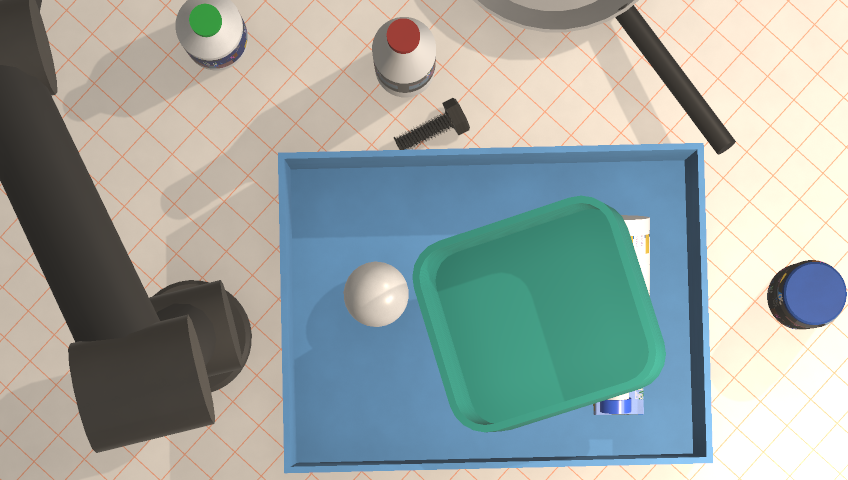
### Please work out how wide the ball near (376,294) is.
About 0.06 metres.

